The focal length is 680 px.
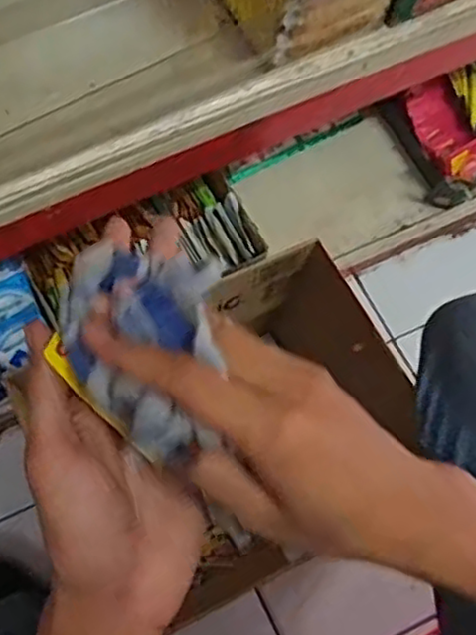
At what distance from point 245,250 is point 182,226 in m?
0.079

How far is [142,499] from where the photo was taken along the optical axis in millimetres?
313

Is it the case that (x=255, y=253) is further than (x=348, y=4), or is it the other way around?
(x=255, y=253)

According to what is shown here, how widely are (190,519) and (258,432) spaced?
0.069 meters

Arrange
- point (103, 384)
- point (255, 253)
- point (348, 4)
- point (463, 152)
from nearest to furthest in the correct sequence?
point (103, 384)
point (348, 4)
point (255, 253)
point (463, 152)

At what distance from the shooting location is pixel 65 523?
27.6 centimetres

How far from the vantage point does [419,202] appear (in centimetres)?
91.5

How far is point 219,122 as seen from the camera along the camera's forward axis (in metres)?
0.430

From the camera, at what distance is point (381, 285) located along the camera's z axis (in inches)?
42.48

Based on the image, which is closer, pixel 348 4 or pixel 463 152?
pixel 348 4

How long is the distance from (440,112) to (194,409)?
2.403 ft

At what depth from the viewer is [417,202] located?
3.001 ft

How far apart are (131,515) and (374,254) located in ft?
2.169

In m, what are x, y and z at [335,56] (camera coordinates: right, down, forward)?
(0.063, -0.171, 0.447)

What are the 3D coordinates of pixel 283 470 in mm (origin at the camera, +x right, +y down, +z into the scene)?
(18, 63, 288)

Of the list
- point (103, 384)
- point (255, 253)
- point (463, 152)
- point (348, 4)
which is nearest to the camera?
point (103, 384)

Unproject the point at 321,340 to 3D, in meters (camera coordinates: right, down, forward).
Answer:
(0.085, 0.023, 0.729)

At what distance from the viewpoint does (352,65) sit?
45.4 centimetres

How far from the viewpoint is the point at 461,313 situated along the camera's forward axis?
0.594 m

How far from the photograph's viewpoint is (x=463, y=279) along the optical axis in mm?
1044

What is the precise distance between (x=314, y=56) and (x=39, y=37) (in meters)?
0.184

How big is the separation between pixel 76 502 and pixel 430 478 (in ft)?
0.533
